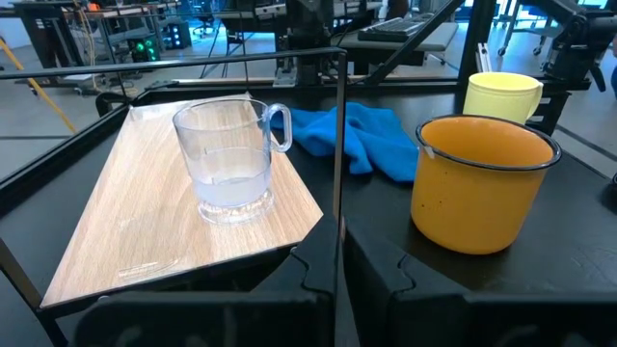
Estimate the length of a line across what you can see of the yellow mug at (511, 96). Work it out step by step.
Real size: about 10.2 cm
Edges: (466, 90), (540, 101)
Apparent size = sqrt((540 - 466)^2 + (101 - 90)^2) = 75 px
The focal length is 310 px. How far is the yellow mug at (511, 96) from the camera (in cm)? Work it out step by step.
Distance from the camera = focal length * real size / apparent size = 310 * 10.2 / 75 = 42.2 cm
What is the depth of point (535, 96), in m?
0.427
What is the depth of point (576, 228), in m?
0.307
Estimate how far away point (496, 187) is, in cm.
24.2
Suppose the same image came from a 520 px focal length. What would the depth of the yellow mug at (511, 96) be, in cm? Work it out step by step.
Distance from the camera = focal length * real size / apparent size = 520 * 10.2 / 75 = 70.7 cm
